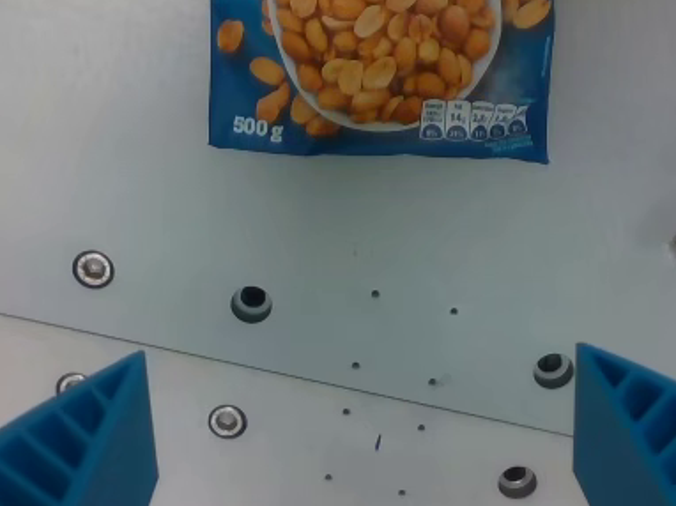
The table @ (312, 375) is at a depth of 41.8 cm.
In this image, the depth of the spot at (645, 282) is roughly 40.3 cm.
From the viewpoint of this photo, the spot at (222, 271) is 40.3 cm away.
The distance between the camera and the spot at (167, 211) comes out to 39.4 cm.
